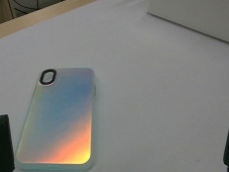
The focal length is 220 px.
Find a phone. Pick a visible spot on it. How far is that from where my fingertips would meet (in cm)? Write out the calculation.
Where the fingertips would meet: at (119, 120), depth ≈ 11.4 cm
Phone: at (58, 118), depth ≈ 24.4 cm
Ahead = object depth - fingertip depth = 24.4 - 11.4 = 13.0 cm
Right of the fingertips ≈ -5.6 cm
Down from the fingertips ≈ 0.6 cm
Total distance = √(ahead² + right² + down²) = √(13.0² + (-5.6)² + 0.6²) = 14.2 cm
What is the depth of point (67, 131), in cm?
23.0
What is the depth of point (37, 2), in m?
1.99
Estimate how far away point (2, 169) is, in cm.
8.2
